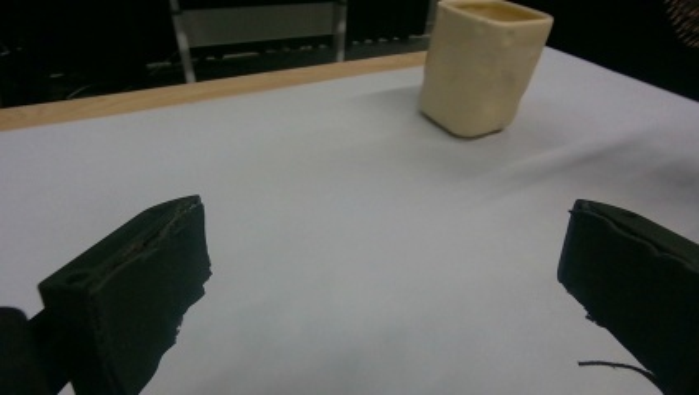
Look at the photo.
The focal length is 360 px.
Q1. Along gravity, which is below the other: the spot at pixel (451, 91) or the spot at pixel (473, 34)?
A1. The spot at pixel (451, 91) is lower.

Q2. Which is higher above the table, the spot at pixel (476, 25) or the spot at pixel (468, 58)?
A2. It's the spot at pixel (476, 25).

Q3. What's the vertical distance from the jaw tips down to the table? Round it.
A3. The drop is 10 cm.

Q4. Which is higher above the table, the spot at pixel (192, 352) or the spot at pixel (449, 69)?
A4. It's the spot at pixel (449, 69).

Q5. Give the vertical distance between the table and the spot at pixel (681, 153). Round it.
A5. It's 0 cm up.

